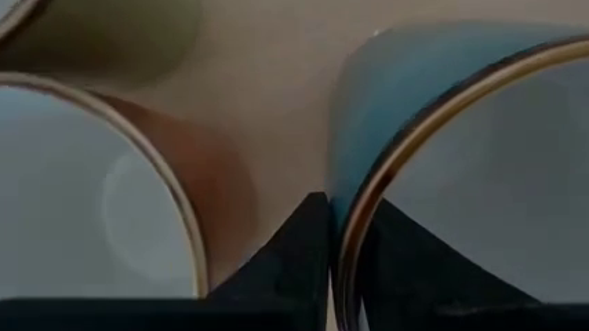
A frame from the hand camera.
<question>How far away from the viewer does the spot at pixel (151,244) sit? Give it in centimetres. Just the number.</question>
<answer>22.1</answer>
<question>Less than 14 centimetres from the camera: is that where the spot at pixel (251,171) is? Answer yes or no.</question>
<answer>No.</answer>
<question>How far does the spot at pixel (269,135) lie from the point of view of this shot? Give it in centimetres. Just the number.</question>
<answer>20.8</answer>
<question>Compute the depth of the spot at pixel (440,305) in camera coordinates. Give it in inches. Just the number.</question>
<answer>2.3</answer>
